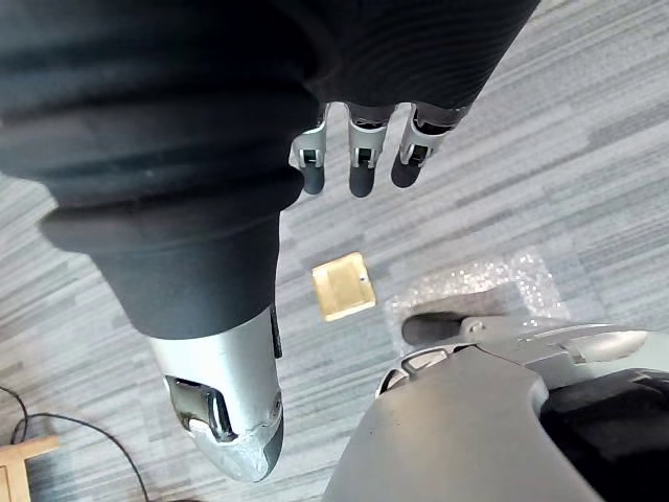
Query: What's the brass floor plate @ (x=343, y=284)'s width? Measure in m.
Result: 0.114m.
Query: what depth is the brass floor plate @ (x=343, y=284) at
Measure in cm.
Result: 63.8cm.
